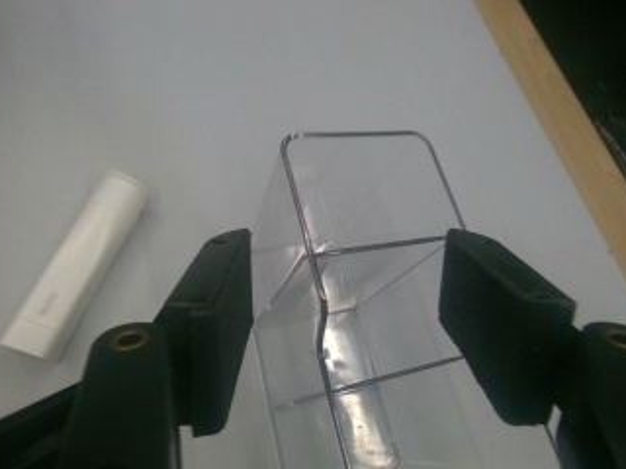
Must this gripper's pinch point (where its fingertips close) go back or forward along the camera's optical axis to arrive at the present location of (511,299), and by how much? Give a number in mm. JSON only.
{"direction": "back", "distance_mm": 33}

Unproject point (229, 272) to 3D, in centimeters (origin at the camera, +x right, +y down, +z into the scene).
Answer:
(-1.6, 0.7, 8.1)

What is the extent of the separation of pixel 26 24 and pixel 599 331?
31.8 centimetres

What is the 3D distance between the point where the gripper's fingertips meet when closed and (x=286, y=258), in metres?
0.04

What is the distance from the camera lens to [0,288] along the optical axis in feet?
0.62

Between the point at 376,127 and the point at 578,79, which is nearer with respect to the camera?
the point at 376,127

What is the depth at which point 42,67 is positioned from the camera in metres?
0.24

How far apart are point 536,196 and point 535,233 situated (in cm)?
3.5

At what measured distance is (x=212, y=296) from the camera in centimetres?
7.3

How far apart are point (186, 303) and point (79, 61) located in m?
0.24

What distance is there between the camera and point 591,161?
397mm

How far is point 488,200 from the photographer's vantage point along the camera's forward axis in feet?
1.02

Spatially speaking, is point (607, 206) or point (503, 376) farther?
point (607, 206)

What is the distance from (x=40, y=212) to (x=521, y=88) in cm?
38.5

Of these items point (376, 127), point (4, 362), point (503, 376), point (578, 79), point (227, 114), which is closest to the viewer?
point (503, 376)

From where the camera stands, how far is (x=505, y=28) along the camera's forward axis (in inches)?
17.62

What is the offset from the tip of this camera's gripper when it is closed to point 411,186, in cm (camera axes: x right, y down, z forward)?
(3.5, -2.6, 6.5)

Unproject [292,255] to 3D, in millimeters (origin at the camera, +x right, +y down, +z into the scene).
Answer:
(-7, 7, 146)

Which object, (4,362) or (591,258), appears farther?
(591,258)

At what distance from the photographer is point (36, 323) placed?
169 millimetres

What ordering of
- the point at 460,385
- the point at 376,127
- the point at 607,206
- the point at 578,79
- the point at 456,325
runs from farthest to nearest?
the point at 578,79 > the point at 607,206 > the point at 376,127 > the point at 460,385 > the point at 456,325

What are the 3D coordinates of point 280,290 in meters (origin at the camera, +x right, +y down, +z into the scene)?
(-0.013, 0.022, 0.166)

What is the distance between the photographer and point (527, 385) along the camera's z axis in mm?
76

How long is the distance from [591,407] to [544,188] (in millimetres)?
309

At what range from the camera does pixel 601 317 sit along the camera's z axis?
29.7cm

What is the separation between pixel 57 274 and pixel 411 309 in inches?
7.30

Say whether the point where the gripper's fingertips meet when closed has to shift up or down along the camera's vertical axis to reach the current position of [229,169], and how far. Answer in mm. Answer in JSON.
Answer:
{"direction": "up", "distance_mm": 46}
